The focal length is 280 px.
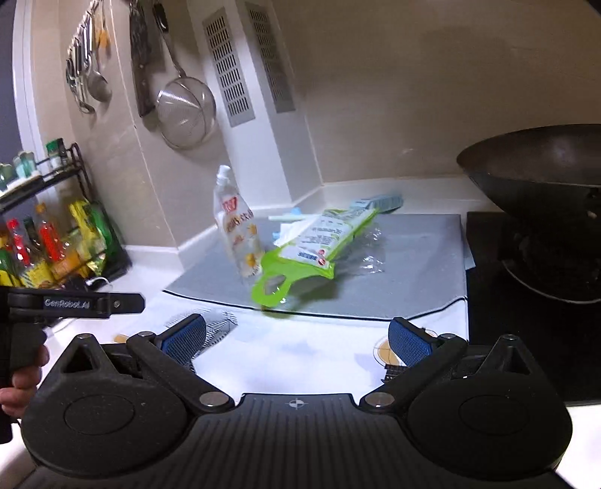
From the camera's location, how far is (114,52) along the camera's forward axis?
372 mm

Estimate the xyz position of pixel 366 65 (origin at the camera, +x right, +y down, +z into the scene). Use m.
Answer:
(0.147, -0.419, 0.516)

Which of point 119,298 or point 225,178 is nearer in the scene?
point 119,298

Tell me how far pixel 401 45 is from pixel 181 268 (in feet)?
2.219

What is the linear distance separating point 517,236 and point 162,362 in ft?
1.246

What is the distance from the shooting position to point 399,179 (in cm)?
61.3

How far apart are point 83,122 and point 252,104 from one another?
19.93 inches

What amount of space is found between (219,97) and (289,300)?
0.511 meters

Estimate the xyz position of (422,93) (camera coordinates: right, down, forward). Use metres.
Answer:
(0.260, -0.341, 0.491)

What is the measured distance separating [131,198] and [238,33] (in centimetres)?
45.2

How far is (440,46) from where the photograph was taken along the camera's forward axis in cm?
41.4

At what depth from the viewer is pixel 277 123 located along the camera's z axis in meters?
0.576

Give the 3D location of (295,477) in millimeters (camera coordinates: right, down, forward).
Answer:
(-1, 37, 35)

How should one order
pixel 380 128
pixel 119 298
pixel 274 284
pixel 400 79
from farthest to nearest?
pixel 380 128 → pixel 400 79 → pixel 274 284 → pixel 119 298

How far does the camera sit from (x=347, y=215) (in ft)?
1.278

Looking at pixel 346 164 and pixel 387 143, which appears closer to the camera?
pixel 387 143

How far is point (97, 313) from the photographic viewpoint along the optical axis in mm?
171

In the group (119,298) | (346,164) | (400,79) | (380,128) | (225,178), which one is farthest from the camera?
(346,164)

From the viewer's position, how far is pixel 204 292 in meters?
0.450

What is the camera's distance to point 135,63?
1.300 ft

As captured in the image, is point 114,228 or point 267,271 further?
point 114,228

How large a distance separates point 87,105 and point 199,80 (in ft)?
1.047

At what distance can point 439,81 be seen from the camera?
45.8 centimetres
